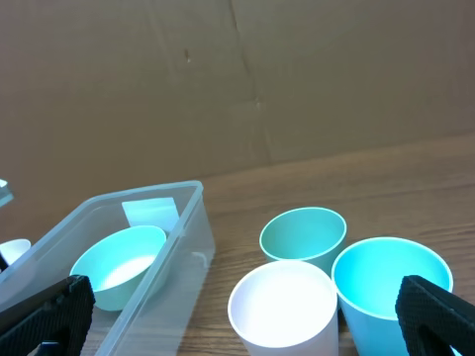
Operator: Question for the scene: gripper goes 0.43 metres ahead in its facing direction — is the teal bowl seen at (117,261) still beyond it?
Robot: No
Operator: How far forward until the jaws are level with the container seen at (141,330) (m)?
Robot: Approximately 0.104 metres
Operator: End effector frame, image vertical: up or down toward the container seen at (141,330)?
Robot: Down
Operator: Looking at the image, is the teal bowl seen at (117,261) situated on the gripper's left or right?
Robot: Left
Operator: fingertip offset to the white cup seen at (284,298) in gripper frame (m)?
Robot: Right: 0.032 metres, down: 0.109 metres, forward: 0.106 metres
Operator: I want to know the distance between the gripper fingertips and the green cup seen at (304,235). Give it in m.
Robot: Approximately 0.243 metres
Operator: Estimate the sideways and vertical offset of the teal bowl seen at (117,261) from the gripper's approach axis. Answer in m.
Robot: Left: 0.169 metres, down: 0.213 metres
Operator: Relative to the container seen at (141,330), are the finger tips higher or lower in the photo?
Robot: Higher
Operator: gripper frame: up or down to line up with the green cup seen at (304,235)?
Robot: Down
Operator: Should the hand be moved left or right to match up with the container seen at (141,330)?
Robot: Left
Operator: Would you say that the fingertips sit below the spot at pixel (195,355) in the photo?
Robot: No
